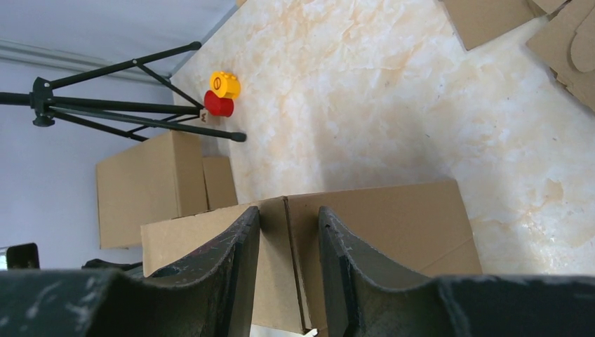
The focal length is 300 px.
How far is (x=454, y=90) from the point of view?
1.067ft

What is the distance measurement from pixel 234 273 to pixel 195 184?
1.586 ft

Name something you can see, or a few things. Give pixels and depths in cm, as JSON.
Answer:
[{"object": "box", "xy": [393, 217], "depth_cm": 19.9}]

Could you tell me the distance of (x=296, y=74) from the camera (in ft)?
1.578

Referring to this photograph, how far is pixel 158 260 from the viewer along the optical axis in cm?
23.1

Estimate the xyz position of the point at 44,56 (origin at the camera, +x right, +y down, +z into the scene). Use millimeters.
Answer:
(-528, -238, 625)

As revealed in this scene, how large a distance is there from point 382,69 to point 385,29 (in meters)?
0.049

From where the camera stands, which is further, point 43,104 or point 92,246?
point 92,246

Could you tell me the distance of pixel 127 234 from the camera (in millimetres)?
569

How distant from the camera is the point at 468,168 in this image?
1.047ft

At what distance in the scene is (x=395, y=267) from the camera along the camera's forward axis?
78mm

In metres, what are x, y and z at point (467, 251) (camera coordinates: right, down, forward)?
(0.163, 0.078, 0.288)

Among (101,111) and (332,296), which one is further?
(101,111)

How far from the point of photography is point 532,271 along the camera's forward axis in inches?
11.19

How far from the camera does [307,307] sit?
0.423 ft

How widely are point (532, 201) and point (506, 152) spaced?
50 mm

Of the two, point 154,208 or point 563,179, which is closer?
point 563,179

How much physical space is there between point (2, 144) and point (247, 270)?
70.6 centimetres
